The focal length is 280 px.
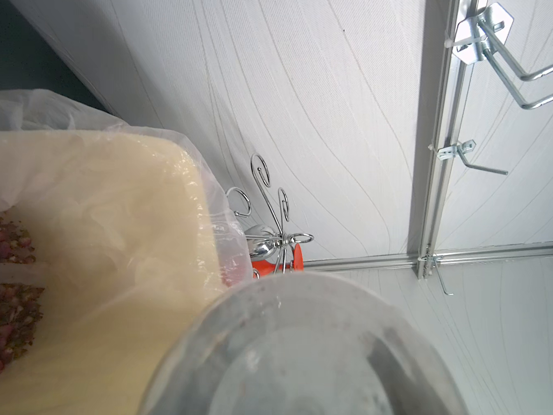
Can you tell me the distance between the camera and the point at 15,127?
0.481ft

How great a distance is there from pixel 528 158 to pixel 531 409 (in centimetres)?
54.7

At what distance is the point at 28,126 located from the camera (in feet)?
0.501

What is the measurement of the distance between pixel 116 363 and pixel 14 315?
15.1cm

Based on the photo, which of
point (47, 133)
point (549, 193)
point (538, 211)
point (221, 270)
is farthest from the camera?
point (538, 211)

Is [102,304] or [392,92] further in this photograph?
[392,92]

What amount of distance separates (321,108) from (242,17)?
0.179m

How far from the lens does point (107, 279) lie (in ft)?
1.055

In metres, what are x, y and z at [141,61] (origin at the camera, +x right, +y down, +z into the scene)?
(-0.211, -0.215, 0.446)

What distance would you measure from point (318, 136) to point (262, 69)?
15.6 centimetres

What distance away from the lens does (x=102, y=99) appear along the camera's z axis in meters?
0.511

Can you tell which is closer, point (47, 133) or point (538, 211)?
point (47, 133)

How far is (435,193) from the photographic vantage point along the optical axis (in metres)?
0.537

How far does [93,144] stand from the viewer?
19.3 cm

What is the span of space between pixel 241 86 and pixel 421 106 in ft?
0.990

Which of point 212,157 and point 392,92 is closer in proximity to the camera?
point 392,92

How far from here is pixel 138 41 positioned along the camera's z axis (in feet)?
1.381

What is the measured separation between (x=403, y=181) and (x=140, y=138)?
1.775 feet

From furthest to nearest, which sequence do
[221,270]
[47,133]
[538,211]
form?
[538,211] → [221,270] → [47,133]

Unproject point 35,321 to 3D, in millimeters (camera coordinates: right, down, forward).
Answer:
(-286, 127, 353)

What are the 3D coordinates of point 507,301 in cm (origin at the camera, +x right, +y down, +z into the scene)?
(64.2, 24.3, 73.2)

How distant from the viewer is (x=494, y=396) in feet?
2.117

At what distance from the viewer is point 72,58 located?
45.6 cm
